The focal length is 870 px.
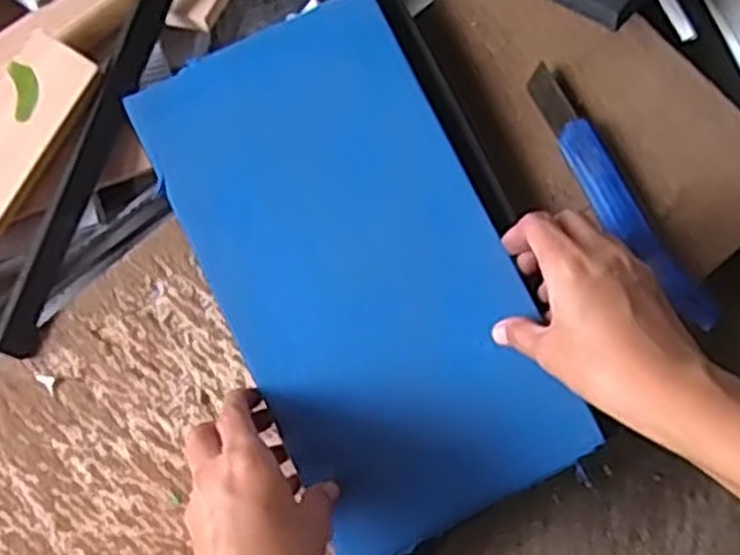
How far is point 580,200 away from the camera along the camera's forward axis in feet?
1.627

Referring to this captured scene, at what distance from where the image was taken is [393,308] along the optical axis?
1.520 feet

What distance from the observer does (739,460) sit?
1.104ft

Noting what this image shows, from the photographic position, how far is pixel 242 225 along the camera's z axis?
472 mm

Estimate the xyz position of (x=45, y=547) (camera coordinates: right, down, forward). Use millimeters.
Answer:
(-174, 145, 469)

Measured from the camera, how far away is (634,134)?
50.5 cm

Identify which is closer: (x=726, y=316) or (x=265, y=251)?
(x=265, y=251)

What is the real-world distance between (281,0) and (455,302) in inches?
8.62

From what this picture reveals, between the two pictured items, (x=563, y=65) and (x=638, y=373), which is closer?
(x=638, y=373)

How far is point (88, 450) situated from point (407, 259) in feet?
0.670

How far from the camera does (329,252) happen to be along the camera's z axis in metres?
0.471

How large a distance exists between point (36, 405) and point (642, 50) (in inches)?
15.69

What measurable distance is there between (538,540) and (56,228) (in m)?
0.339

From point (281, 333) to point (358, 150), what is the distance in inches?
4.27

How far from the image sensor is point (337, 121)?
0.482 m

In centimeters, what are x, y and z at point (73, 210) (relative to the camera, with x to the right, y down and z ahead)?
(-16.9, -3.8, 49.8)

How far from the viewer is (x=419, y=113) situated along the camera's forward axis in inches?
18.80

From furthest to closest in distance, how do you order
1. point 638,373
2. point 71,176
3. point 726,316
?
point 726,316 > point 71,176 > point 638,373

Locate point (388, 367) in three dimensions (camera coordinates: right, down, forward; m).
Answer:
(0.010, 0.047, 0.456)

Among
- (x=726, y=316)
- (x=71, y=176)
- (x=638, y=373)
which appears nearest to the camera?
(x=638, y=373)

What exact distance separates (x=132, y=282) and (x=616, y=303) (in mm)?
268

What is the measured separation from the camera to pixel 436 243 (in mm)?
468

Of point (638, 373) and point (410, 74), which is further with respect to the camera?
point (410, 74)
